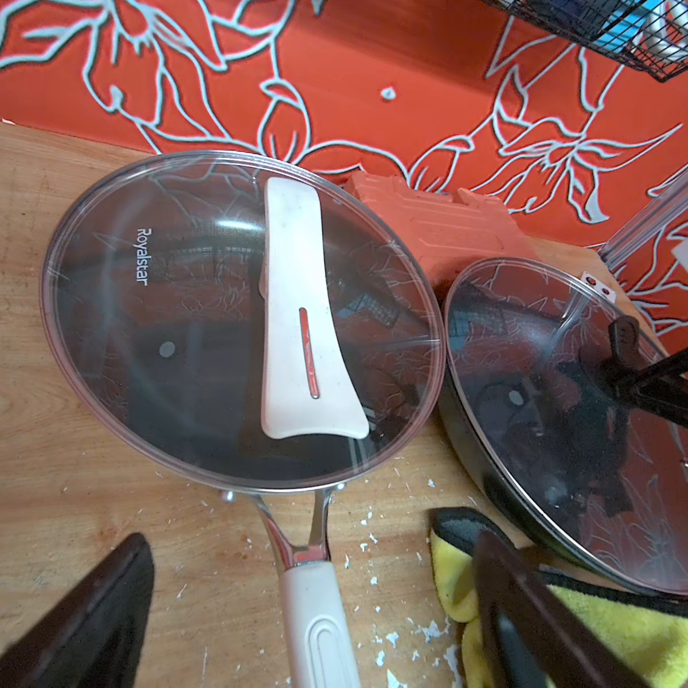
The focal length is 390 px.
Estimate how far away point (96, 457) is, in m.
0.282
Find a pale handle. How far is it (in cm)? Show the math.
Pixel: (316, 626)
Edges: (285, 633), (346, 623)
Size in pixels = √((346 − 285)² + (633 − 623)²) = 62 px
Physical size ≈ 3.0 cm
Depth = focal length × physical size ÷ size in pixels = 390 × 3.0 ÷ 62 = 18.9 cm
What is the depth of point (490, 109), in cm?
53.5
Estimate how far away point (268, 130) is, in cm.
51.5
